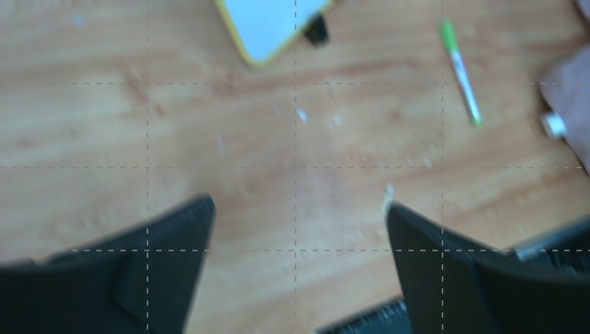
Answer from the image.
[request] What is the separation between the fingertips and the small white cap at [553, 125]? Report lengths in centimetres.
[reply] About 42.2 centimeters.
